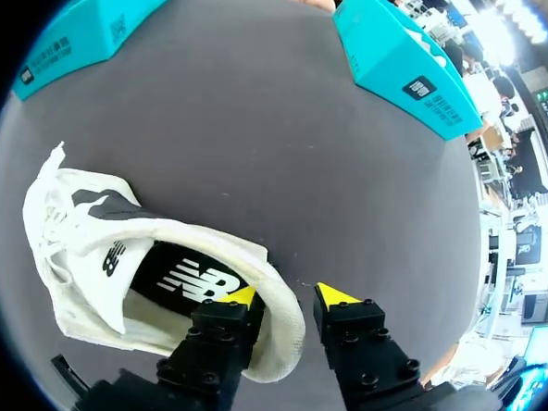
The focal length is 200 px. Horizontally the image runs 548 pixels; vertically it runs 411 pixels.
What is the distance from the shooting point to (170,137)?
6.78 inches

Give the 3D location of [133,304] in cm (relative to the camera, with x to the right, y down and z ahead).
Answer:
(-11.4, 7.6, 11.0)

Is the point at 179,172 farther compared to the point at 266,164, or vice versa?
the point at 266,164

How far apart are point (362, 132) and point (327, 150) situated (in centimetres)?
7.8

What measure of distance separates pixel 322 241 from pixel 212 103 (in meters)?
0.196

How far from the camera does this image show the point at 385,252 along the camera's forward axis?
0.748 feet

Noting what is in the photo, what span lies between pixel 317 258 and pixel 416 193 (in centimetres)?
22.2

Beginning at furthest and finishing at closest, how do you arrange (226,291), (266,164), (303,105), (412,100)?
(412,100), (303,105), (266,164), (226,291)

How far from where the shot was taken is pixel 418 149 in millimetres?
295

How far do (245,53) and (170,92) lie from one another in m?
0.120

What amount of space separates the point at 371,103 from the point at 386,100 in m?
0.055

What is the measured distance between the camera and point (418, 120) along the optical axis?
317 mm

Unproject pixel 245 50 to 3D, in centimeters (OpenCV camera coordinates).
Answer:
(-4.6, -22.4, 21.4)

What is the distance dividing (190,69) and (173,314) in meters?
0.265

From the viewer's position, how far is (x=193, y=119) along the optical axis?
18.1 centimetres

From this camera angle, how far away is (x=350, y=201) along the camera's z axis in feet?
0.726

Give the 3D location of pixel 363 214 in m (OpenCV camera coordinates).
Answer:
(0.111, 0.010, 0.224)

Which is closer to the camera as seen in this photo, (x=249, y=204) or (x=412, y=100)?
(x=249, y=204)

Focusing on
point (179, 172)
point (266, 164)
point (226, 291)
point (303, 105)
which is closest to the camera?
point (226, 291)

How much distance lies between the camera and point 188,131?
7.02 inches

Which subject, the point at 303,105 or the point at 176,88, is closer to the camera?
the point at 176,88

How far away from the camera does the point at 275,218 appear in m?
0.191

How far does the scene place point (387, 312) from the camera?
21.7 cm
